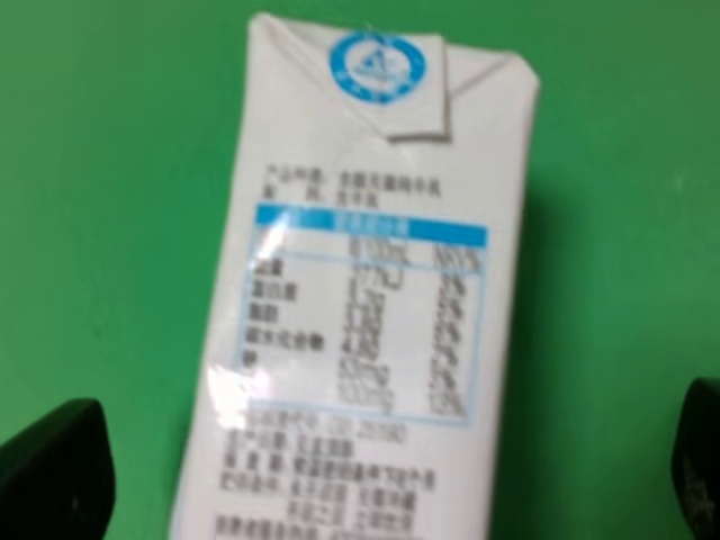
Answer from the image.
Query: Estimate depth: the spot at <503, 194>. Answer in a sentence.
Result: Measured from the camera, the spot at <503, 194> is 91 millimeters away.
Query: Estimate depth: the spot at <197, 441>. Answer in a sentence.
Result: Measured from the camera, the spot at <197, 441> is 87 millimeters away.
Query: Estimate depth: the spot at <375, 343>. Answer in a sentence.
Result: Measured from the camera, the spot at <375, 343> is 88 millimeters away.
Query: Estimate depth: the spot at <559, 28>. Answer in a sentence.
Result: Measured from the camera, the spot at <559, 28> is 160 millimeters away.
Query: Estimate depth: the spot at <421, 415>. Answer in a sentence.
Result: Measured from the camera, the spot at <421, 415> is 88 millimeters away.
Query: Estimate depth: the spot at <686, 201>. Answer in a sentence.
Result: Measured from the camera, the spot at <686, 201> is 156 millimeters away.
